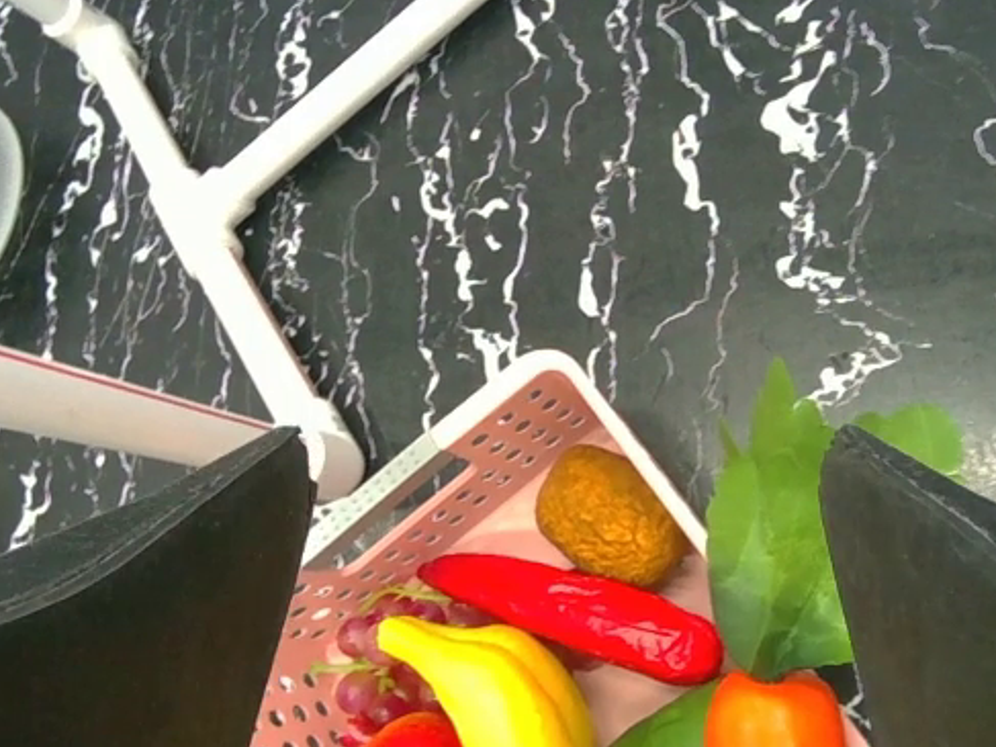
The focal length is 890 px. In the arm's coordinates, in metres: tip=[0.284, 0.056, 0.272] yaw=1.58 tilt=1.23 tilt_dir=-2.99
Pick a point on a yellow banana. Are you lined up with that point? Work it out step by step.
Yellow banana: at (520, 721)
Going straight down, the gripper lands at: (725, 525)
Error right in the picture ~ -0.083 m
Error up in the picture ~ -0.060 m
Picture right, in the arm's axes = (cos(yaw), sin(yaw)) = (cos(1.58), sin(1.58)) = (-0.009, 1.000)
Picture up, in the arm's axes = (-sin(yaw), cos(yaw)) = (-1.000, -0.009)
Move = error right * picture right + error up * picture up = -0.083 * (-0.009, 1.000) + (-0.060) * (-1.000, -0.009) = (0.061, -0.082) m
Target = tip + move = (0.284, 0.056) + (0.061, -0.082) = (0.345, -0.026) m
Length of the move = sqrt(0.061**2 + (-0.082)**2) = 0.102 m
Lined up (within 0.02 m)? 0.102 >= 0.02, so no
